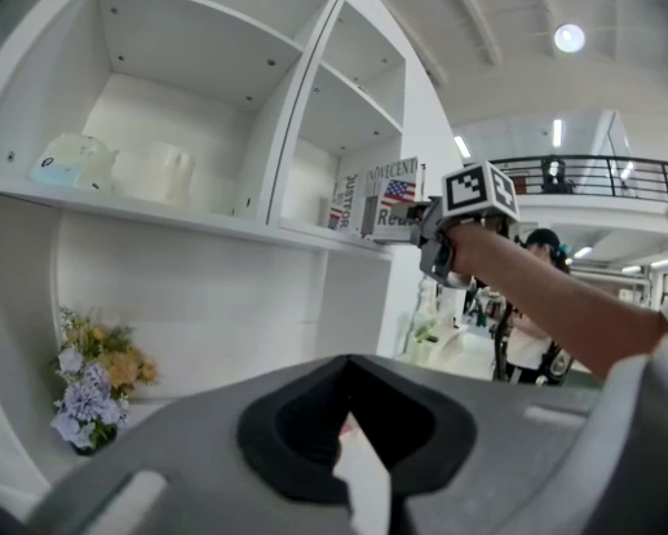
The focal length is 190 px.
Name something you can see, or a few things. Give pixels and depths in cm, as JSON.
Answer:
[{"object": "book", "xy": [393, 195], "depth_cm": 35.7}]

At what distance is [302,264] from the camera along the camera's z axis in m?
0.560

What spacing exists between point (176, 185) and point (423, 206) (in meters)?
0.355

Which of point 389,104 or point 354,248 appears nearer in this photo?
point 354,248

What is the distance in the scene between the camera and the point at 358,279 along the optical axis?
49.9cm

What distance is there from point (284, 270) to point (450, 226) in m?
0.418

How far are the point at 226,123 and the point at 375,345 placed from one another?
0.642 m

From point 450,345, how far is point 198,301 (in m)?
1.418

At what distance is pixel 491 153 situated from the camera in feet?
10.049

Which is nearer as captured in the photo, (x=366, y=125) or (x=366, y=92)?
(x=366, y=125)

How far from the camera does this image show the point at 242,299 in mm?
461

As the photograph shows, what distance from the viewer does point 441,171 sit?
3.632 feet

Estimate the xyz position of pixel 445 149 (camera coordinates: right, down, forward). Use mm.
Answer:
(795, -845, 1144)

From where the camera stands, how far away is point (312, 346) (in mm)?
616

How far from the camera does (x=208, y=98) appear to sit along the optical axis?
1.048 ft

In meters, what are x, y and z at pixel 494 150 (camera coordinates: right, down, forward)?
(3.359, -2.437, 2.981)

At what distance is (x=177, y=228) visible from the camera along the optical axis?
345 mm

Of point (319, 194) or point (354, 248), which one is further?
point (319, 194)
